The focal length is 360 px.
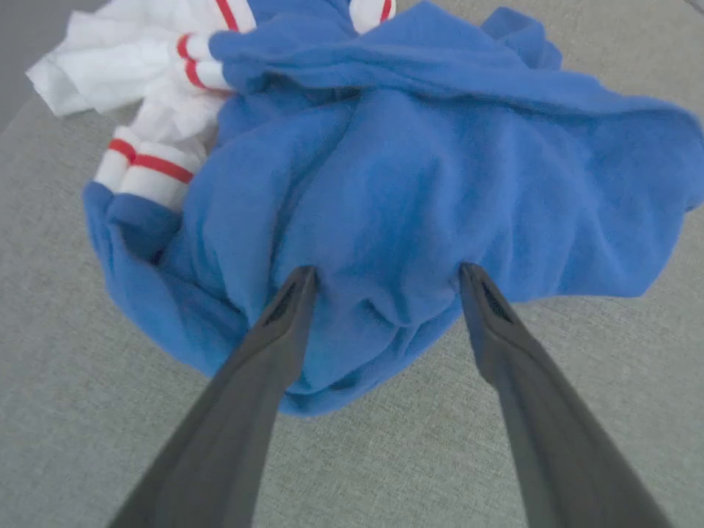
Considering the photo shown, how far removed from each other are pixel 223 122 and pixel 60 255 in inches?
4.37

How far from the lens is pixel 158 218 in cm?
13.8

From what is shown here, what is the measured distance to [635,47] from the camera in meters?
0.188

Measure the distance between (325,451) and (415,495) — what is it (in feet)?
0.141

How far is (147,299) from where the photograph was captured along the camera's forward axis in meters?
0.125

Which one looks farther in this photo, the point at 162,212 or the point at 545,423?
the point at 162,212

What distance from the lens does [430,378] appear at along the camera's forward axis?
15.7cm

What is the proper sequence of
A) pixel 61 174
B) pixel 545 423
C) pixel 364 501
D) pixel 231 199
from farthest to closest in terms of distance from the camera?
pixel 61 174 → pixel 364 501 → pixel 231 199 → pixel 545 423

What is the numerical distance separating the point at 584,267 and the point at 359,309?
8.9 centimetres

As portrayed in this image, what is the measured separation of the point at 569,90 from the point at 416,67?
0.061m

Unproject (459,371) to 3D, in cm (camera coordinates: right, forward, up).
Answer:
(4.8, 15.7, -4.7)

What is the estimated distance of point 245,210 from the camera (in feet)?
0.396

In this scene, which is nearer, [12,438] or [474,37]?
[474,37]

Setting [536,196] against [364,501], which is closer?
[536,196]

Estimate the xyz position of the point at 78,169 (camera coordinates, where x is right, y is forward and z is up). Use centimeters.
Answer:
(-14.0, 18.5, 4.9)

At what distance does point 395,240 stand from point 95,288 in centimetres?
14.6

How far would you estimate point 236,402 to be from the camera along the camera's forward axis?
0.068m

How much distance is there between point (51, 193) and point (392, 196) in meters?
0.178

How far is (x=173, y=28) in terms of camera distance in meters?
0.149

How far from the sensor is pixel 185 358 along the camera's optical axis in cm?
12.9

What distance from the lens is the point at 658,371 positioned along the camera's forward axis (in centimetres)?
15.5

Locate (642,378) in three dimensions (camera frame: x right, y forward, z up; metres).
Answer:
(0.134, 0.155, -0.053)

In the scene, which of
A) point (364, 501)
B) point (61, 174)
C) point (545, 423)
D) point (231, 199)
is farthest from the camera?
point (61, 174)
